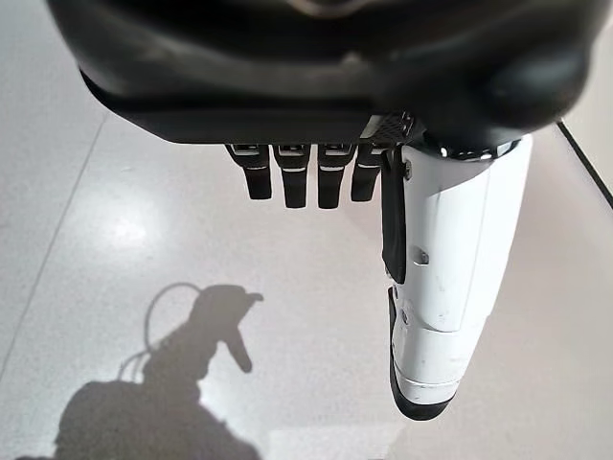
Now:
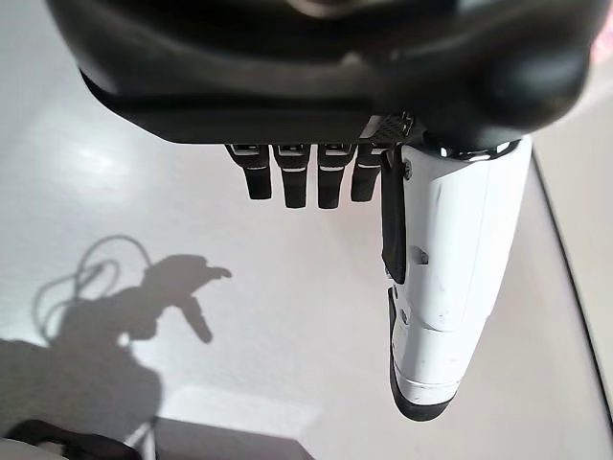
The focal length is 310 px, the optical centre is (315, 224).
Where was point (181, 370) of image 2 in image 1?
[248, 402]
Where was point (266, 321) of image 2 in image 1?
[316, 333]
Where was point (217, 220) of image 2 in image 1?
[243, 247]
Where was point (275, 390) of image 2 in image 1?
[342, 399]
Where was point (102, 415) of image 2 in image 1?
out of view
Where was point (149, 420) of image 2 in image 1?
out of view
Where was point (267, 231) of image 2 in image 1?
[293, 245]
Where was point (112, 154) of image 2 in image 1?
[129, 211]
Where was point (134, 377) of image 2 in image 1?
[206, 419]
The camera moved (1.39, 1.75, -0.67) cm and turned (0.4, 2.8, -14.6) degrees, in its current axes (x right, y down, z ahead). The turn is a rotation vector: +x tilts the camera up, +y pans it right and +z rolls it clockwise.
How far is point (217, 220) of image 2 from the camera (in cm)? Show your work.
In image 1: (243, 247)
Lens distortion: small
Corrected for the turn = (243, 247) rotated by (-0.4, -2.8, 14.6) degrees = (223, 228)
Shift in y = 228 - 220 = 8 px, too small to triangulate
Depth by eye ≈ 64.7 cm
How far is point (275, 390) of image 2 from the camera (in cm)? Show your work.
In image 1: (342, 399)
Lens distortion: small
Corrected for the turn = (342, 399) rotated by (-0.4, -2.8, 14.6) degrees = (282, 401)
Shift in y = 401 - 390 = 11 px
Pixels from centre = 401 - 224 = 177 px
Depth = (focal length × move down - pixels from centre × move ahead) / shift = (310 × 1.75 - 177 × (-0.67)) / 11 = (542.5 - (-118.59)) / 11 = 661.09 / 11 = 60.1 cm
